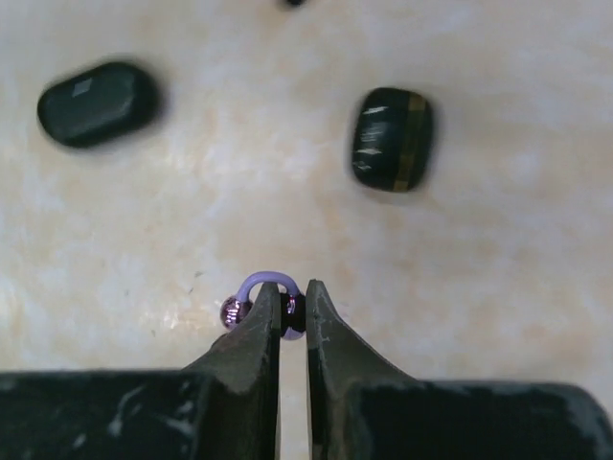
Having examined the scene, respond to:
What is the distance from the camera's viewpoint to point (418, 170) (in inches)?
8.46

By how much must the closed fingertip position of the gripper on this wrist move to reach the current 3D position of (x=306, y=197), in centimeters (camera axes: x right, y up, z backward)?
(0.3, 4.0, -9.0)

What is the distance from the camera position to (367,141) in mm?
212

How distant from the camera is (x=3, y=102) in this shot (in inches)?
9.64

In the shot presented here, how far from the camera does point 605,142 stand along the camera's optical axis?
0.226 meters

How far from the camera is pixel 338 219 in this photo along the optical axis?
0.786ft

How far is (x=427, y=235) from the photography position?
0.778ft

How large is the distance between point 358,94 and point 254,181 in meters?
0.077

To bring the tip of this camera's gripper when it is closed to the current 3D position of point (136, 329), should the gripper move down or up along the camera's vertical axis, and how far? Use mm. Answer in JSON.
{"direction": "down", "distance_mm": 40}

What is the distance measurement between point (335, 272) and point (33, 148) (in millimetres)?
195

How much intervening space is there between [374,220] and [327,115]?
0.066 m

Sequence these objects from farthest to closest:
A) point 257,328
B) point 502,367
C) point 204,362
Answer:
point 502,367 > point 257,328 > point 204,362

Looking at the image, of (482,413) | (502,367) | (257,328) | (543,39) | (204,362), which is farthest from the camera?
(502,367)

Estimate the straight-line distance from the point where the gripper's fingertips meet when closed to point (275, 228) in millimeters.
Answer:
97

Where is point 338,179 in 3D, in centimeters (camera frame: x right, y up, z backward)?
(1.8, 2.9, -23.7)

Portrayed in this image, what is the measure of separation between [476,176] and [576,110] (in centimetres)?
6.4

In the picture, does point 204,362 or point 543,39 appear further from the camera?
point 543,39

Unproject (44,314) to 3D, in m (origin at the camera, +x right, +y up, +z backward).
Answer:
(-0.164, -0.053, -0.257)

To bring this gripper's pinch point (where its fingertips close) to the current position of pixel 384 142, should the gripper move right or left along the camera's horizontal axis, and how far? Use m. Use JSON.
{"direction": "right", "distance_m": 0.043}

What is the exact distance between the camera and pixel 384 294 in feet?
0.795

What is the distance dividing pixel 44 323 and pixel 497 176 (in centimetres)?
28.7

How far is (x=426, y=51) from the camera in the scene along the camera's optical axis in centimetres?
22.7

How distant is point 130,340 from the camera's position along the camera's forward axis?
0.837 feet

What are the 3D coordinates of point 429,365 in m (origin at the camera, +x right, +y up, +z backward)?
(0.073, -0.081, -0.245)

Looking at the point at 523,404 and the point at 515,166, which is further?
the point at 515,166

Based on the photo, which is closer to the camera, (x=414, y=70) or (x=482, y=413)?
(x=482, y=413)

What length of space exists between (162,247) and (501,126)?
207 millimetres
